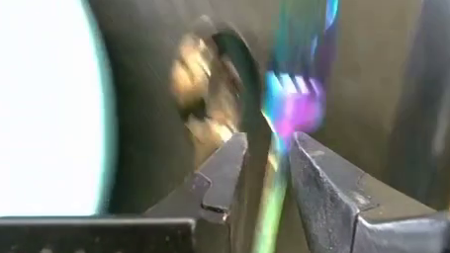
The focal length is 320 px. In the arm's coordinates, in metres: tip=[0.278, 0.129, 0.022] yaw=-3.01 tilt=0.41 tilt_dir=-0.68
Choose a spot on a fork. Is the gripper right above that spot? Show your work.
Fork: at (299, 97)
Going straight down, the gripper lands at: (295, 130)
Offset right in the picture ≈ 0.002 m
Offset up in the picture ≈ 0.017 m
Picture right, in the arm's axes = (cos(yaw), sin(yaw)) = (cos(-3.01), sin(-3.01)) = (-0.991, -0.131)
Picture up, in the arm's axes = (-sin(yaw), cos(yaw)) = (0.131, -0.991)
Move = offset right × picture right + offset up × picture up = 0.002 × (-0.991, -0.131) + 0.017 × (0.131, -0.991) = (0.000, -0.017) m
Target = tip + move = (0.278, 0.129) + (0.000, -0.017) = (0.278, 0.112) m
Distance to move = √(0.000² + (-0.017)²) = 0.017 m
Lined up (within 0.02 m)? 0.017 < 0.02, so yes
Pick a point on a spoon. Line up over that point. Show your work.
Spoon: at (213, 87)
Going straight down, the gripper lands at: (295, 130)
Offset right in the picture ≈ -0.035 m
Offset up in the picture ≈ 0.021 m
Picture right, in the arm's axes = (cos(yaw), sin(yaw)) = (cos(-3.01), sin(-3.01)) = (-0.991, -0.131)
Picture up, in the arm's axes = (-sin(yaw), cos(yaw)) = (0.131, -0.991)
Move = offset right × picture right + offset up × picture up = -0.035 × (-0.991, -0.131) + 0.021 × (0.131, -0.991) = (0.037, -0.016) m
Target = tip + move = (0.278, 0.129) + (0.037, -0.016) = (0.315, 0.113) m
Distance to move = √(0.037² + (-0.016)²) = 0.040 m
Lined up before the move (within 0.02 m)? 0.040 ≥ 0.02, so no
